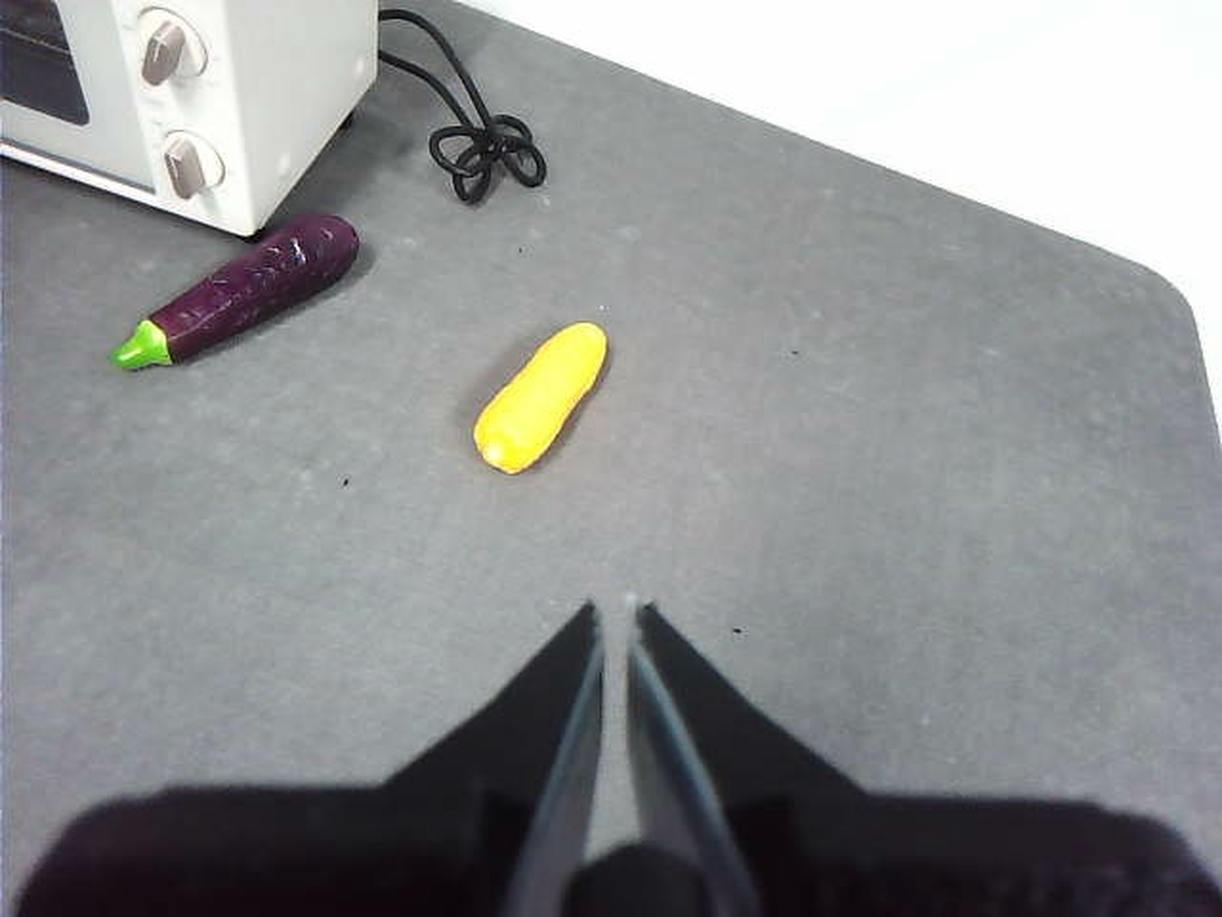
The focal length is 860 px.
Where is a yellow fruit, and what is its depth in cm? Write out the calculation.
Location: (527, 411)
Edges: (518, 374), (568, 415)
Apparent size = √((568 - 518)² + (415 - 374)²) = 65 px
Actual size ≈ 4.0 cm
Depth = focal length · actual size / apparent size = 860 · 4.0 / 65 = 52.9 cm
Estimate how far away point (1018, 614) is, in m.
0.57
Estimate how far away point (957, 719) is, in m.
0.51
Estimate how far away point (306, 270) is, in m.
0.55
